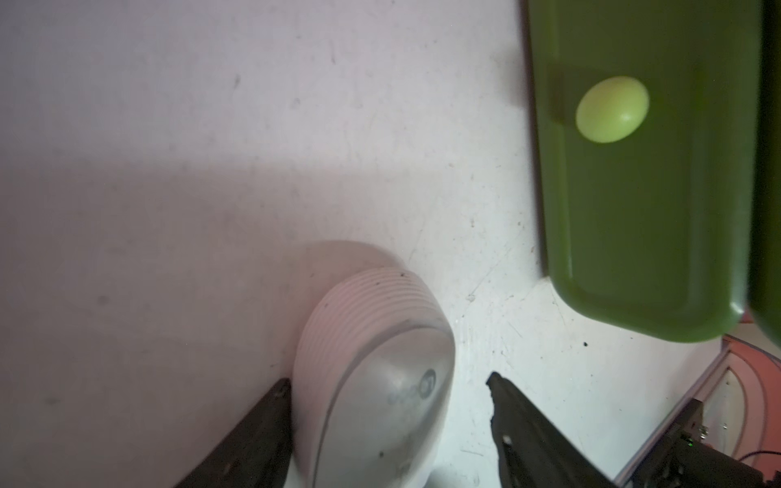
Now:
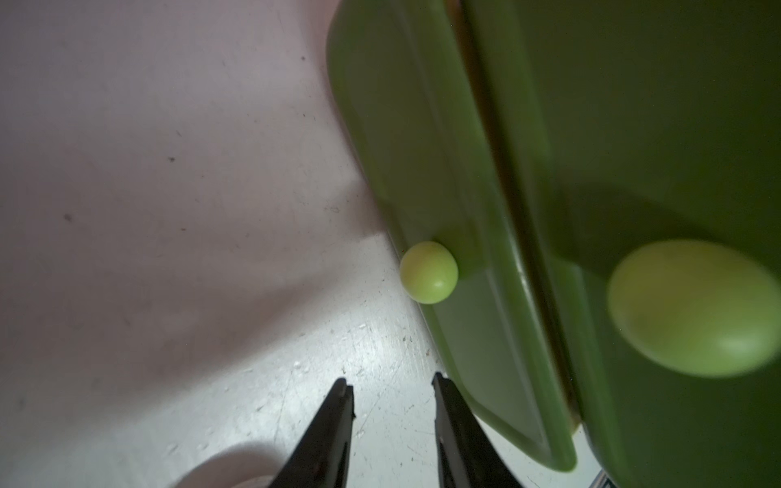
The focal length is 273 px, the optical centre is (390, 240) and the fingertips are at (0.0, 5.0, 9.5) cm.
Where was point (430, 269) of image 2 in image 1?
[619, 99]
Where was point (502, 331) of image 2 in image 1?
[691, 169]
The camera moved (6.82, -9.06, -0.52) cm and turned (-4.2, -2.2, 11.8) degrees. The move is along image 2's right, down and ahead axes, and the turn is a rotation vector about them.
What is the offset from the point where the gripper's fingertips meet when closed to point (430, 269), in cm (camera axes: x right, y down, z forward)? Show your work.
Match in image 1: (619, 99)
Lens distortion: small
With the camera's turn undone = (619, 99) rotated by (4.2, 2.2, -11.8) degrees = (610, 18)
Parallax in y = 18 - 269 = -251 px
Pixels from centre = 18 - 240 = -222 px
Depth = (focal length * move down - pixels from centre * move ahead) / parallax = (273 * (-9.06) - (-222) * (-0.52)) / (-251) = (-2473.38 - 115.44) / (-251) = -2588.82 / (-251) = 10.3 cm
Right of the camera = (x - centre x) * depth / focal length = (430 - 390) * 10.3 / 273 = 1.5 cm
Down from the camera = (y - centre y) * depth / focal length = (269 - 240) * 10.3 / 273 = 1.1 cm
From the fingertips = (right, down, depth) - fingertips = (1.5, 1.1, 10.3) - (0.0, 5.0, 9.5) = (1.5, -3.9, 0.8) cm
Would the fingertips close on that exact spot? no
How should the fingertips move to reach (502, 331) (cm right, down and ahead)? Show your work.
Match in image 1: (691, 169)
Lens distortion: small
With the camera's turn undone = (691, 169) rotated by (4.2, 2.2, -11.8) degrees = (700, 77)
Parallax in y = 77 - 331 = -254 px
Pixels from centre = 77 - 240 = -163 px
Depth = (focal length * move down - pixels from centre * move ahead) / parallax = (273 * (-9.06) - (-163) * (-0.52)) / (-254) = (-2473.38 - 84.76) / (-254) = -2558.14 / (-254) = 10.1 cm
Right of the camera: about 4.1 cm
Down from the camera: about 3.1 cm
From the fingertips = (right, down, depth) - fingertips = (4.1, 3.1, 10.1) - (0.0, 5.0, 9.5) = (4.1, -1.9, 0.6) cm
Would the fingertips close on that exact spot? maybe
